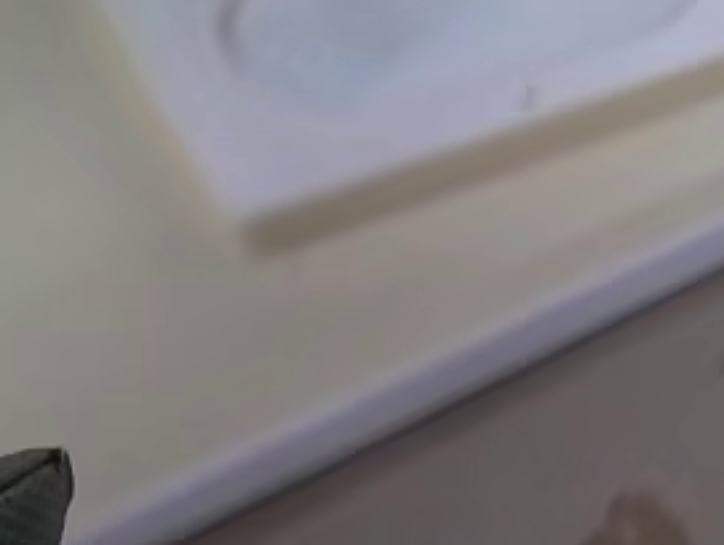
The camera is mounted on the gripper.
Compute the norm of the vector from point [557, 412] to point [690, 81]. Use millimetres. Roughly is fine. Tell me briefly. The distance from point [557, 412] to point [690, 81] is 94 millimeters.
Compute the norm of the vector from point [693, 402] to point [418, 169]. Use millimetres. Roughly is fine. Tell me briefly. The distance from point [693, 402] to point [418, 169] is 70 millimeters.
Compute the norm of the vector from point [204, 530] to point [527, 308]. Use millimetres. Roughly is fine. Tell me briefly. The distance from point [204, 530] to point [527, 308] is 70 millimeters.
